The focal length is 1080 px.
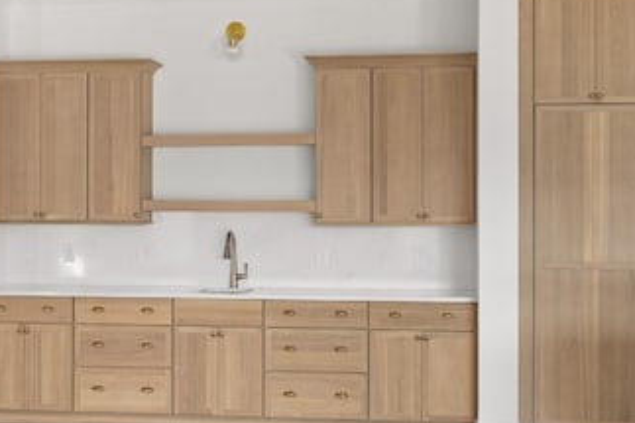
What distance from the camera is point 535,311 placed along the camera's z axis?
242 inches

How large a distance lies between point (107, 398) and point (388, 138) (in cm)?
231

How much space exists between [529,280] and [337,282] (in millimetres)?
1309

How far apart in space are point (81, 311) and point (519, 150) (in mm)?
2767

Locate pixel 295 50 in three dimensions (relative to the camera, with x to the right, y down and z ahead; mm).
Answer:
(-139, -1035, 6938)

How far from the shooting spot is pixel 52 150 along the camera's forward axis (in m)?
6.79

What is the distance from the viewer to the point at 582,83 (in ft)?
20.1

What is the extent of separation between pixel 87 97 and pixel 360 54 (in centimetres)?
174

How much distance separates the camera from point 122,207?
22.1 feet

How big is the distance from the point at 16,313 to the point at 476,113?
302 centimetres

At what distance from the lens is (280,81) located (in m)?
6.95

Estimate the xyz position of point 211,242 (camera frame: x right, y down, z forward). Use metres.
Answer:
(-0.69, 0.20, 7.02)

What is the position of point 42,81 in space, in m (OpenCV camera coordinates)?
(-1.74, -0.82, 6.79)

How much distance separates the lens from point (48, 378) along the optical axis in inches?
258

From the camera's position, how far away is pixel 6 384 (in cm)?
656

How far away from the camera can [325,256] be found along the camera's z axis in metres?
6.91

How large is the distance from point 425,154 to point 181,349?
1863mm

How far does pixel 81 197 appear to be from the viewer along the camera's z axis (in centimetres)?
678
